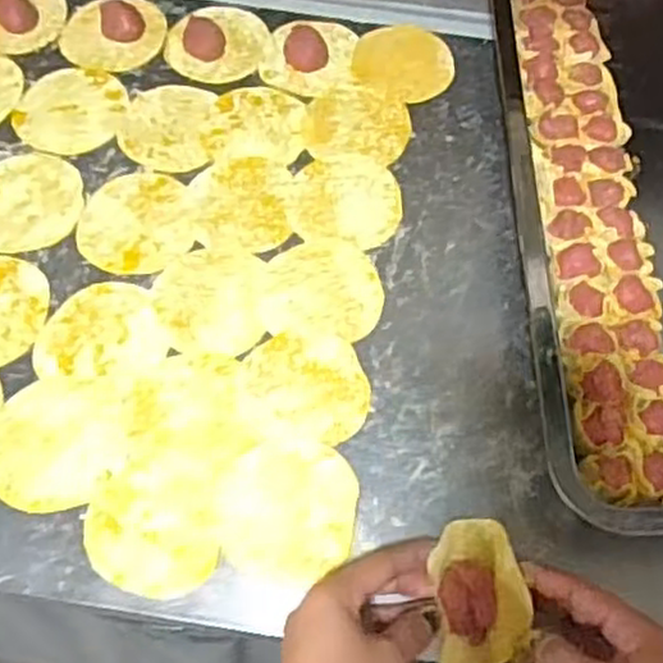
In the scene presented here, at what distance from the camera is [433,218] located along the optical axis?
0.61 m

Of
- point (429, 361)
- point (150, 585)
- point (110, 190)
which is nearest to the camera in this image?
point (150, 585)

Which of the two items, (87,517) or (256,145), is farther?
(256,145)

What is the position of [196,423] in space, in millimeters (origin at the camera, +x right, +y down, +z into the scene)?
(-83, 56, 542)

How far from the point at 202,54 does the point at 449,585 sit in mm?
447

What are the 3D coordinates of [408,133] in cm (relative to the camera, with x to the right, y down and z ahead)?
(5.9, -15.1, 64.5)

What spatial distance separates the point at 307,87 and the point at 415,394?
272 millimetres

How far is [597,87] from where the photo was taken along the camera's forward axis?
24.72 inches

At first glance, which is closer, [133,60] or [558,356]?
[558,356]

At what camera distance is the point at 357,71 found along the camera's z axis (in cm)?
67.5

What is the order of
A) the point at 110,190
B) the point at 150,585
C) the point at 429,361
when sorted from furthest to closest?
the point at 110,190
the point at 429,361
the point at 150,585

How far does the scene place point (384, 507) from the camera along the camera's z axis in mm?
517

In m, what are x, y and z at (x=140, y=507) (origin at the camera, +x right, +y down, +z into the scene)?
(-0.111, 0.102, 0.519)

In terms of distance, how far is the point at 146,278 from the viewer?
59.1 centimetres

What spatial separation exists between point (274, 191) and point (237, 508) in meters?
0.23

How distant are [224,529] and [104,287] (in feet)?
0.61

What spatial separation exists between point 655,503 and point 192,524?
0.872 ft

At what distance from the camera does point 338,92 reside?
66.4 centimetres

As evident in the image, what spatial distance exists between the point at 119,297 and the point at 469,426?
24.6cm

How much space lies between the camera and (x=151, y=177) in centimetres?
63.1

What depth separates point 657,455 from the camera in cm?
49.5

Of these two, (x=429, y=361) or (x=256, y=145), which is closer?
(x=429, y=361)

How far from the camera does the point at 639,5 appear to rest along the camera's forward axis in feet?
2.51
